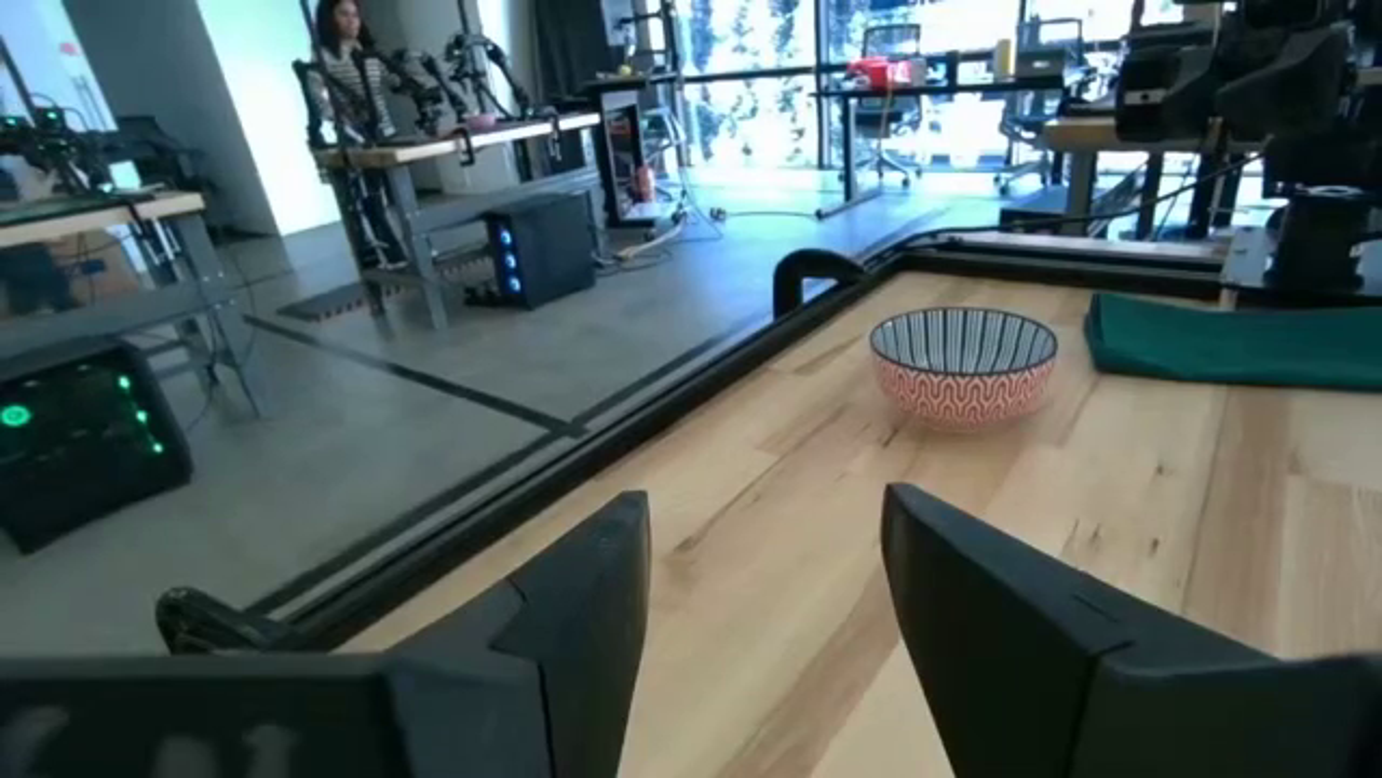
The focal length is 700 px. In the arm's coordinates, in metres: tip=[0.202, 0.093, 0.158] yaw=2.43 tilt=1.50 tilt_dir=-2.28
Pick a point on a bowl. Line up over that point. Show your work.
Bowl: pixel (962, 385)
Where the gripper would land: below the image
Offset right in the image ≈ 0.147 m
Offset up in the image ≈ 0.313 m
Image right, in the arm's axes = (cos(yaw), sin(yaw)) = (cos(2.43), sin(2.43)) = (-0.757, 0.653)
Image up, in the arm's axes = (-sin(yaw), cos(yaw)) = (-0.653, -0.757)
Move = offset right × image right + offset up × image up = 0.147 × (-0.757, 0.653) + 0.313 × (-0.653, -0.757) = (-0.316, -0.141) m
Goal = tip + move = (0.202, 0.093) + (-0.316, -0.141) = (-0.114, -0.048) m
Distance to move = √((-0.316)² + (-0.141)²) = 0.346 m
Lined up already (within 0.02 m)? 0.346 ≥ 0.02, so no
